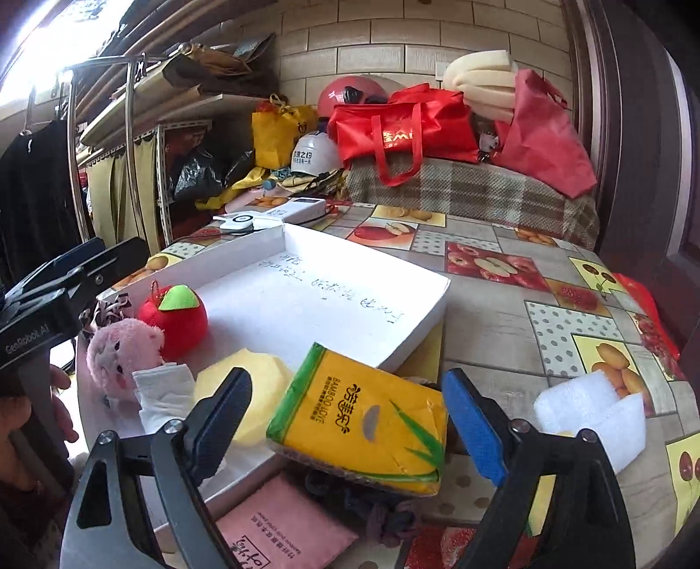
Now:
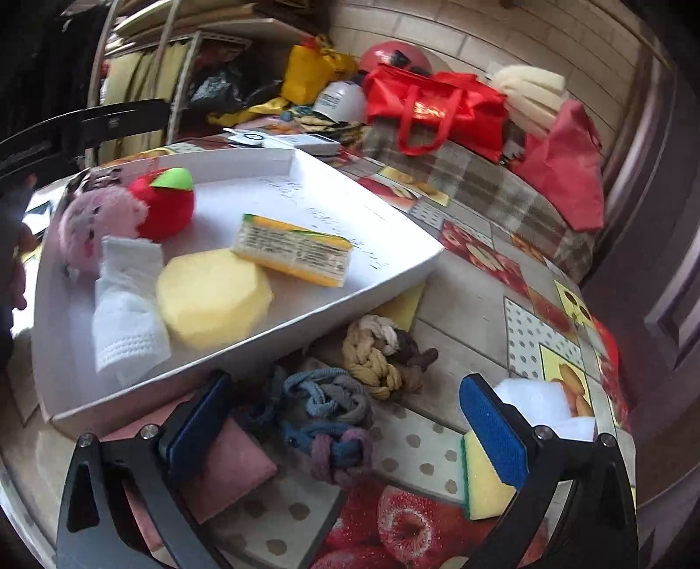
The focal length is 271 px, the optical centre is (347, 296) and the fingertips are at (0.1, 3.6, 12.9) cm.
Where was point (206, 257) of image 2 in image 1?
[230, 361]
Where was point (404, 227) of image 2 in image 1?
[406, 273]
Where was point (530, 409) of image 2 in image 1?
[573, 411]
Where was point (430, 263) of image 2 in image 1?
[443, 298]
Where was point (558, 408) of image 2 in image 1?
[602, 396]
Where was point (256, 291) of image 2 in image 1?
[283, 381]
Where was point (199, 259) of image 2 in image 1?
[224, 366]
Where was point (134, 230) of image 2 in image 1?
[157, 355]
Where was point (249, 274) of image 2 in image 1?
[273, 367]
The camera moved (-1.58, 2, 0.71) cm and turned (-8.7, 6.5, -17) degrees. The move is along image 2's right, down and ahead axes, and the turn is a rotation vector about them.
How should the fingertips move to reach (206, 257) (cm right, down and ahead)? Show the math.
Same point in image 1: (230, 361)
Lens distortion: too large to triangulate
Depth by eye ≈ 14.9 cm
Right of the camera ≈ -8.6 cm
Down from the camera ≈ -2.4 cm
From the fingertips = (right, down, depth) − fingertips = (-8.6, -2.4, 14.9) − (0.1, 3.6, 12.9) = (-8.7, -6.0, 2.0) cm
Is that point where the fingertips would close? no
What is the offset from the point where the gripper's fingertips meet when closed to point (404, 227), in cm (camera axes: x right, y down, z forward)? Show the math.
Same point in image 1: (406, 273)
Lens distortion: too large to triangulate
Depth by eye ≈ 25.6 cm
Right of the camera ≈ 5.6 cm
Down from the camera ≈ -6.8 cm
From the fingertips = (right, down, depth) − fingertips = (5.6, -6.8, 25.6) − (0.1, 3.6, 12.9) = (5.5, -10.4, 12.7) cm
Is that point where the fingertips would close? no
